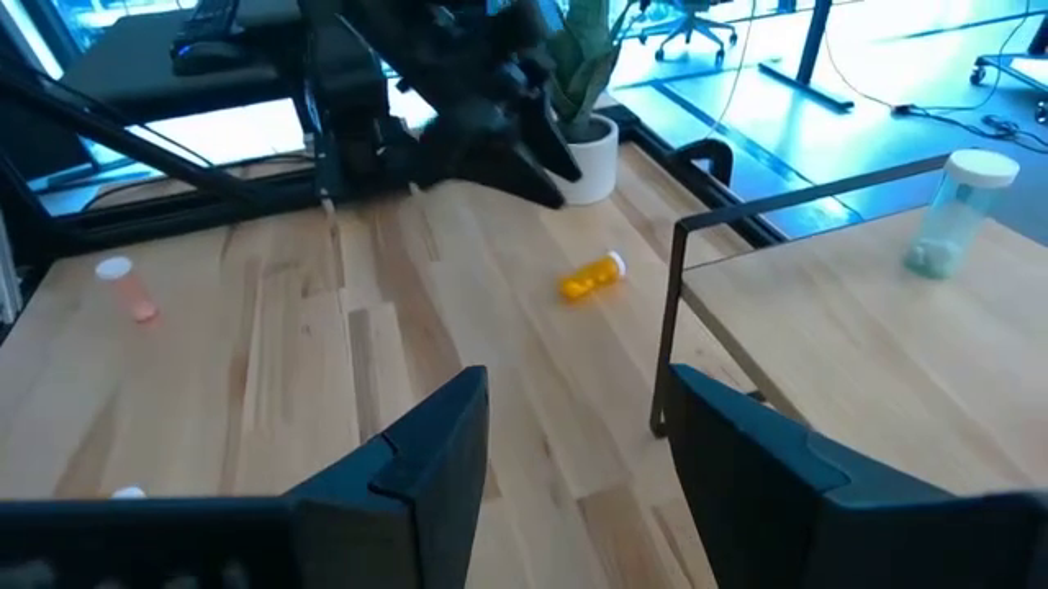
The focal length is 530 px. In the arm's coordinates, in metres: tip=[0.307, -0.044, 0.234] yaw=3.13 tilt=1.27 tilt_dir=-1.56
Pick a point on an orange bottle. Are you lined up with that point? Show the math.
Orange bottle: pixel (601, 272)
Where the gripper would land if lowered straight down: below the picture
Error right in the picture ≈ 0.037 m
Error up in the picture ≈ 0.339 m
Picture right, in the arm's axes = (cos(yaw), sin(yaw)) = (cos(3.13), sin(3.13)) = (-1.000, 0.012)
Picture up, in the arm's axes = (-sin(yaw), cos(yaw)) = (-0.012, -1.000)
Move = error right * picture right + error up * picture up = 0.037 * (-1.000, 0.012) + 0.339 * (-0.012, -1.000) = (-0.041, -0.339) m
Target = tip + move = (0.307, -0.044) + (-0.041, -0.339) = (0.266, -0.383) m
Length of the move = sqrt((-0.041)^2 + (-0.339)^2) = 0.341 m
Lined up (within 0.02 m)? 0.341 >= 0.02, so no
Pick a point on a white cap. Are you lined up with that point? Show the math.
White cap: pixel (980, 169)
Where the gripper would land if lowered straight down: below the picture
Error right in the picture ≈ 0.190 m
Error up in the picture ≈ 0.151 m
Picture right, in the arm's axes = (cos(yaw), sin(yaw)) = (cos(3.13), sin(3.13)) = (-1.000, 0.012)
Picture up, in the arm's axes = (-sin(yaw), cos(yaw)) = (-0.012, -1.000)
Move = error right * picture right + error up * picture up = 0.190 * (-1.000, 0.012) + 0.151 * (-0.012, -1.000) = (-0.192, -0.149) m
Target = tip + move = (0.307, -0.044) + (-0.192, -0.149) = (0.115, -0.193) m
Length of the move = sqrt((-0.192)^2 + (-0.149)^2) = 0.243 m
Lined up (within 0.02 m)? 0.243 >= 0.02, so no
